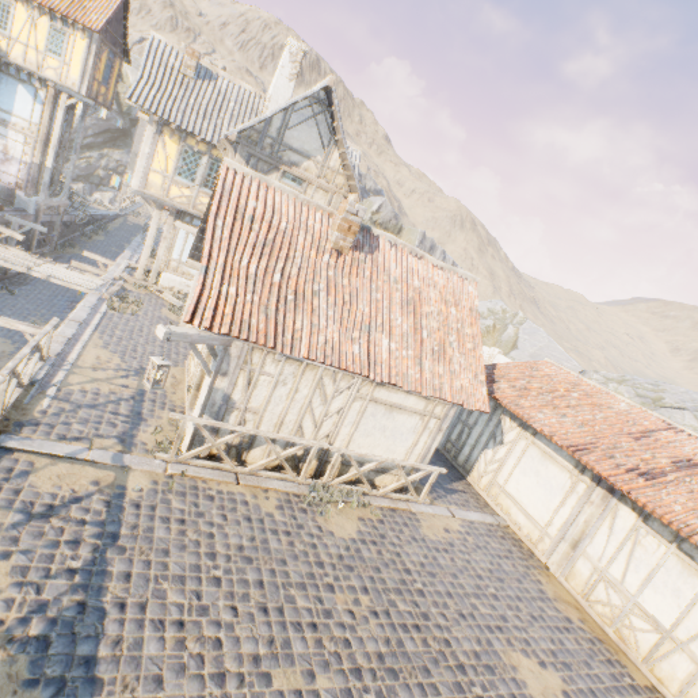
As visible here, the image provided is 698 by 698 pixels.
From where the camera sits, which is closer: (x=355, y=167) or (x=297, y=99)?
(x=297, y=99)

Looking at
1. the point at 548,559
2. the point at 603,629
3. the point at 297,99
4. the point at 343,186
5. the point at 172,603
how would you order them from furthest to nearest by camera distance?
1. the point at 343,186
2. the point at 297,99
3. the point at 548,559
4. the point at 603,629
5. the point at 172,603

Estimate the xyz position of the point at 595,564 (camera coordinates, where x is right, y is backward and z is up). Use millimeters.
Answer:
(5810, -10100, -5096)

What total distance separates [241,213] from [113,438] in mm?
5490

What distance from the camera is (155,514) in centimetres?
729

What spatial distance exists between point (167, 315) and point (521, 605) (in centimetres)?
1562

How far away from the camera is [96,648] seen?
4.93m

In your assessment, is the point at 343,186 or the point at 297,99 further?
the point at 343,186

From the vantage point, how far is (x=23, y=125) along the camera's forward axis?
23431mm

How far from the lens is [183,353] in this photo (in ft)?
47.9

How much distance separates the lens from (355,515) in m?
9.75

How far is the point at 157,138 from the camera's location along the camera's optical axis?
58.8 ft

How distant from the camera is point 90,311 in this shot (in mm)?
14302

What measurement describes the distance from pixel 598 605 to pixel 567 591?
0.75 meters

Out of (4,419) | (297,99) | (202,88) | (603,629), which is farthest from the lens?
(202,88)

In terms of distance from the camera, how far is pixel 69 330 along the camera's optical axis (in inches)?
486

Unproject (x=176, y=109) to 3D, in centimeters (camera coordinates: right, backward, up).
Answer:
(-694, -1779, 962)

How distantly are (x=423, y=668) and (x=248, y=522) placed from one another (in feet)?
12.5

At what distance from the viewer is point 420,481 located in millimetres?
12831

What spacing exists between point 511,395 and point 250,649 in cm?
1029

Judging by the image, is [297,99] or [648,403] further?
[648,403]

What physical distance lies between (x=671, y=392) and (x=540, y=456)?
56.2 feet

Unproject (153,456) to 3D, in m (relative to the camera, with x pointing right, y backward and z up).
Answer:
(-4.01, -8.76, -2.21)
